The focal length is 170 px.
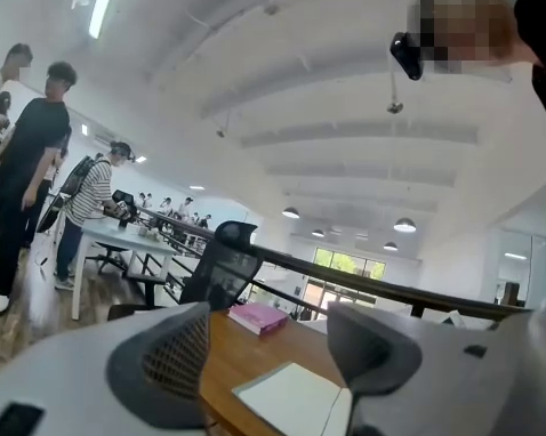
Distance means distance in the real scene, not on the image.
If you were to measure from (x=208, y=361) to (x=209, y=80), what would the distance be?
148.24 inches

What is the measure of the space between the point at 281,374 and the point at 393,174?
4.618m

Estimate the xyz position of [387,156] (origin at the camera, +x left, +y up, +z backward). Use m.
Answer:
(-2.552, 1.361, -3.324)

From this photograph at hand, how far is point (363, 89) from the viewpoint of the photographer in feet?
7.046

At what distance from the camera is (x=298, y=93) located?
8.460 ft

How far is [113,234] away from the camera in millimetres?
1030

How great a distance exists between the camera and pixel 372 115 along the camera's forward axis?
2596mm

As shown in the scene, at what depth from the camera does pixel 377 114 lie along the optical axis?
2.535 metres

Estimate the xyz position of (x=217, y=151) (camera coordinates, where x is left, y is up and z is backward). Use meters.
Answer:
(1.456, 1.778, -4.254)

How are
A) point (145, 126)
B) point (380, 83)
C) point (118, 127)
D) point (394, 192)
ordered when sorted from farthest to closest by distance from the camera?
point (394, 192)
point (145, 126)
point (118, 127)
point (380, 83)

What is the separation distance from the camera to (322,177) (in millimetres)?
4843

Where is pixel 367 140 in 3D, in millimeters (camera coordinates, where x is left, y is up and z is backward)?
(-1952, 1597, -3153)

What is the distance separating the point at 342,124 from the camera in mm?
3127

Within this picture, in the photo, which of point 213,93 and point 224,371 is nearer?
point 224,371

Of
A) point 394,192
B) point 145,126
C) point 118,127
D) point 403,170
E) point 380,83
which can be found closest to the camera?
point 380,83

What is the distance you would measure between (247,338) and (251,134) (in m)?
4.520

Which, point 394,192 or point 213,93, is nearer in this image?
point 213,93

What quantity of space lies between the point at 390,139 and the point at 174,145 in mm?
4558

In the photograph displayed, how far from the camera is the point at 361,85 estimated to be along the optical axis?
2.082m

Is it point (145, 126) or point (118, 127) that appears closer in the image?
point (118, 127)

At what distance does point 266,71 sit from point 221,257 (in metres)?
2.891

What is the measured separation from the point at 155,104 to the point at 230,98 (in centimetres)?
157.2

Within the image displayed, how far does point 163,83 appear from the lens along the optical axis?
2.553 metres
